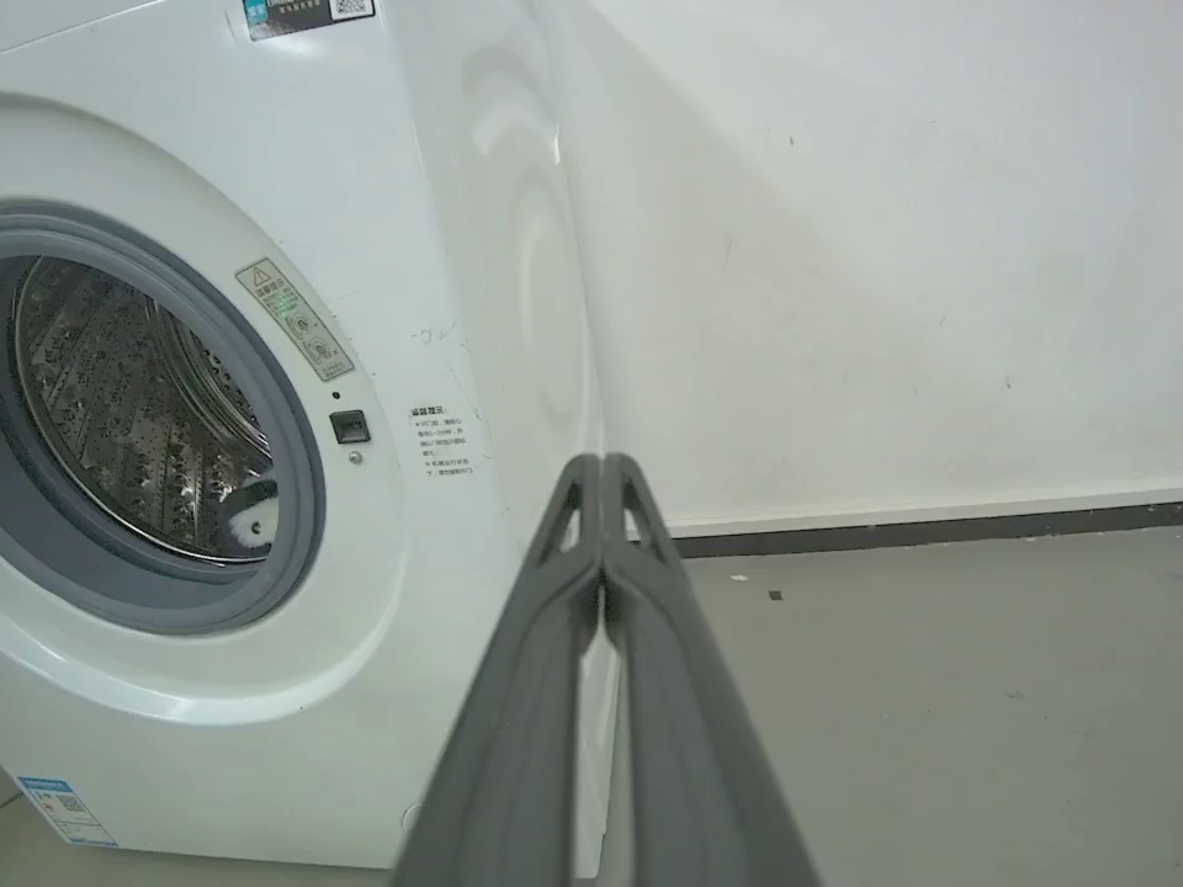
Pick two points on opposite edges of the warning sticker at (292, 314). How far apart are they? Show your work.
Real size ≈ 8.3 cm
Opposite edges: (250, 265), (343, 374)
Size in the image = √((343 − 250)² + (374 − 265)²) = 143 px
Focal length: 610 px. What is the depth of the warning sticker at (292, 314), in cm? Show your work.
Distance from the camera = focal length × real size / size in the image = 610 × 8.3 / 143 = 35.4 cm
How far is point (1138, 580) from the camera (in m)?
0.794
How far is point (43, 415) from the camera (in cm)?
54.6
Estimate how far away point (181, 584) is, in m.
0.541
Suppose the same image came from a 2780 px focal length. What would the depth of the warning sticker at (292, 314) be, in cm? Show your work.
Distance from the camera = focal length × real size / size in the image = 2780 × 8.3 / 143 = 161.4 cm
